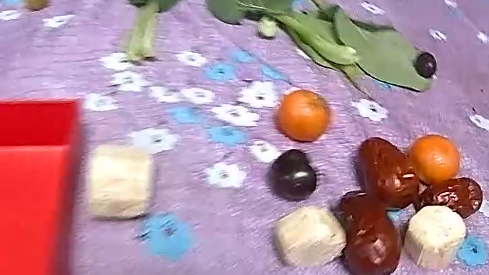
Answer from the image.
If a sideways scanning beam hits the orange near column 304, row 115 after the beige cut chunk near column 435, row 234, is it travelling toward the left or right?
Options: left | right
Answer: left
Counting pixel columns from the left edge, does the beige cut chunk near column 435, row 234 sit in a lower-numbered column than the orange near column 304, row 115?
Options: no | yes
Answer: no
